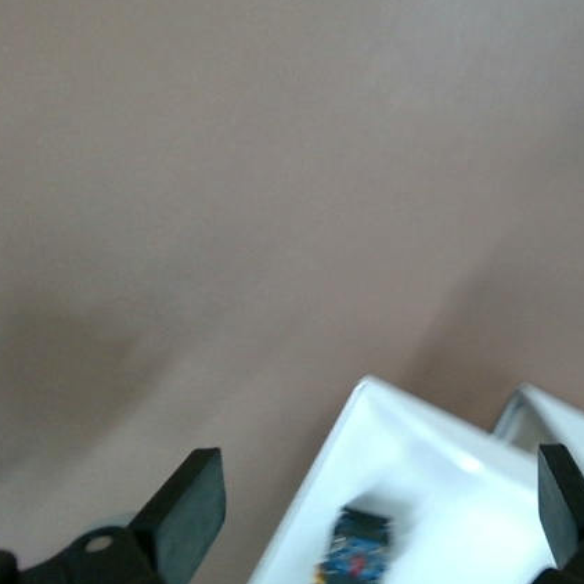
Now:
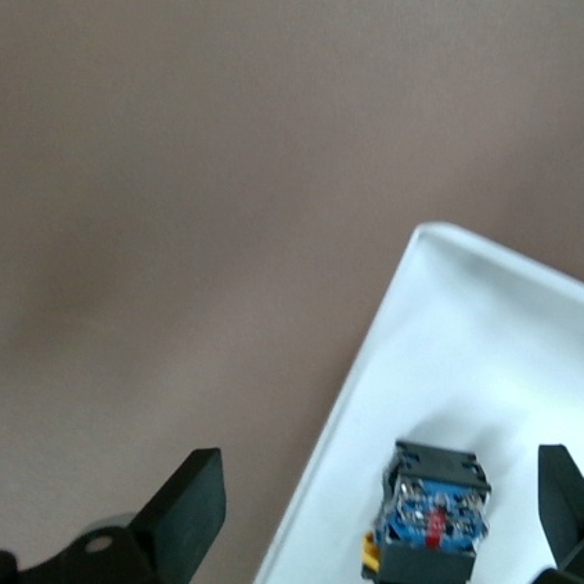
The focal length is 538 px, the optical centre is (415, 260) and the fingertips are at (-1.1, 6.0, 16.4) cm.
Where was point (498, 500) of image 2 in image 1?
[400, 549]
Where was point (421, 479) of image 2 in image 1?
[352, 535]
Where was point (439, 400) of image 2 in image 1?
[372, 483]
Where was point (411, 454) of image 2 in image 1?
[350, 516]
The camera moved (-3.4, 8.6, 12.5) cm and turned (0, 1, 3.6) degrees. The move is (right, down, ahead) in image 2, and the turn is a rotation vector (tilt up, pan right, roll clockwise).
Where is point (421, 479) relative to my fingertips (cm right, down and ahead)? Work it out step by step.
Same point in image 1: (352, 535)
Lens distortion: small
Without the rotation = (352, 535) rotated by (0, -1, -3.6) degrees = (360, 539)
Shift in x = 360 − 421 = -61 px
Pixels from centre = 360 − 415 = -55 px
Depth = (focal length × move right − pixels from centre × move ahead) / shift = (538 × (-3.4) − (-55) × 12.5) / (-61) = (-1829.2 − (-687.5)) / (-61) = -1141.7 / (-61) = 18.7 cm
Right of the camera = (x − centre x) × depth / focal length = (421 − 415) × 18.7 / 538 = 0.2 cm
Down from the camera = (y − centre y) × depth / focal length = (479 − 260) × 18.7 / 538 = 7.6 cm
Offset = (right, down, depth) − fingertips = (0.2, 7.6, 18.7) − (-1.1, 6.0, 16.4) = (1.3, 1.6, 2.3) cm
Between the fingers? no
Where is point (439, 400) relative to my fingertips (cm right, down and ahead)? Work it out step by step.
Same point in image 1: (372, 483)
Lens distortion: small
Without the rotation = (372, 483) rotated by (0, -1, -3.6) degrees = (377, 486)
Shift in y = 486 − 400 = 86 px
Pixels from centre = 486 − 260 = 226 px
Depth = (focal length × move down − pixels from centre × move ahead) / shift = (538 × 8.6 − 226 × 12.5) / 86 = (4626.8 − 2825) / 86 = 1801.8 / 86 = 21.0 cm
Right of the camera = (x − centre x) × depth / focal length = (439 − 415) × 21.0 / 538 = 0.9 cm
Down from the camera = (y − centre y) × depth / focal length = (400 − 260) × 21.0 / 538 = 5.5 cm
Offset = (right, down, depth) − fingertips = (0.9, 5.5, 21.0) − (-1.1, 6.0, 16.4) = (2.0, -0.5, 4.6) cm
Between the fingers? no
